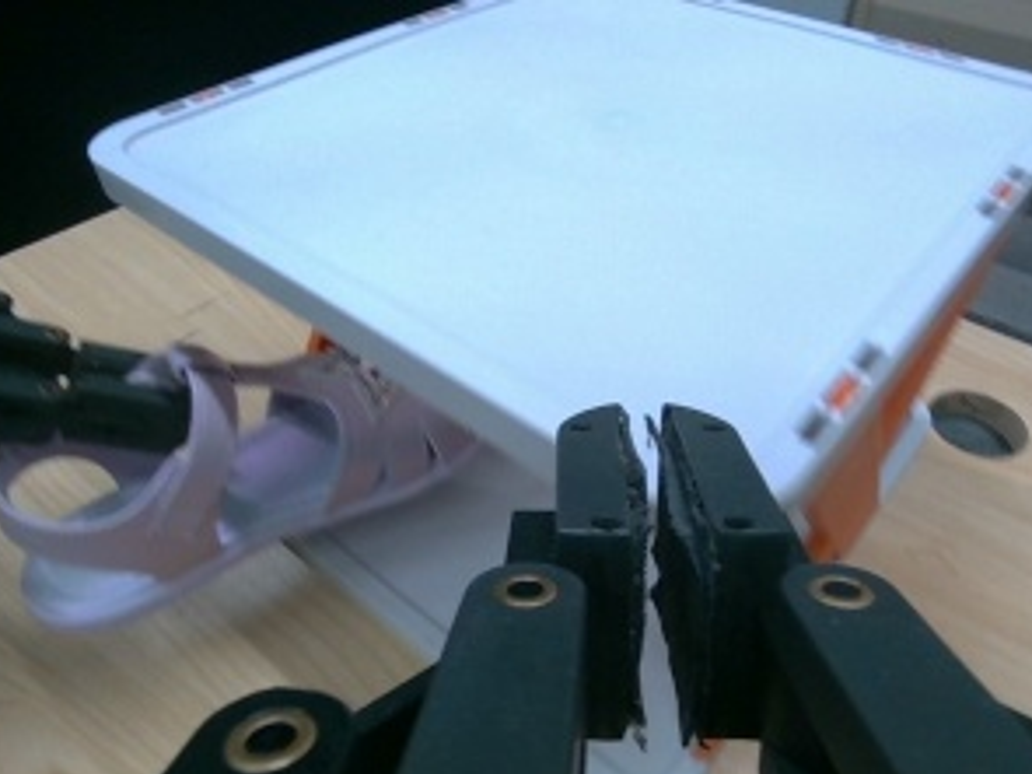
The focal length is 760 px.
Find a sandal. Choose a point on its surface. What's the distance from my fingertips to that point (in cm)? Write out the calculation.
Where the fingertips would meet: at (636, 464), depth ≈ 11.2 cm
Sandal: at (351, 446), depth ≈ 27.6 cm
Ahead = object depth − fingertip depth = 27.6 − 11.2 = 16.4 cm
Right of the fingertips ≈ -9.0 cm
Down from the fingertips ≈ 0.3 cm
Distance = √(ahead² + right² + down²) = √(16.4² + (-9.0)² + 0.3²) = 18.7 cm
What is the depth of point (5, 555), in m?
0.330
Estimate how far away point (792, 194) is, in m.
0.219
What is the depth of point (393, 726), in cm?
6.3
